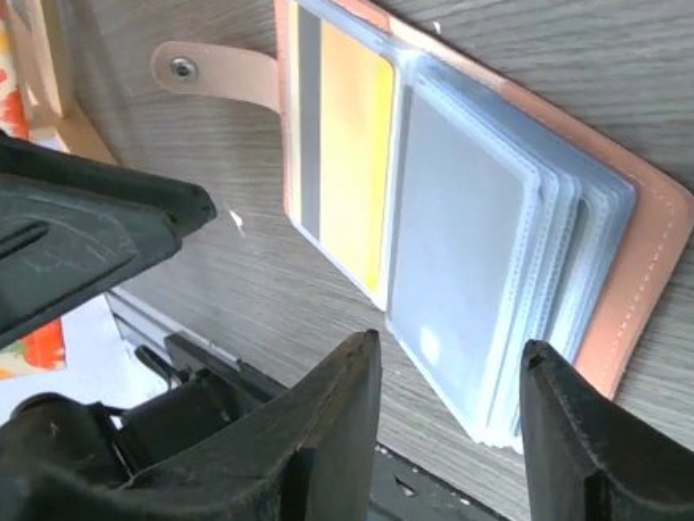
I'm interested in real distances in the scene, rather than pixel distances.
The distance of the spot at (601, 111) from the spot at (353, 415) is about 9 cm.
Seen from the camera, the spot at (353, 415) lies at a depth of 11 cm.
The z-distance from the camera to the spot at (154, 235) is 21 cm.
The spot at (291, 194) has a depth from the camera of 27 cm.
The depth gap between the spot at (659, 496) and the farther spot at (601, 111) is 8 cm.
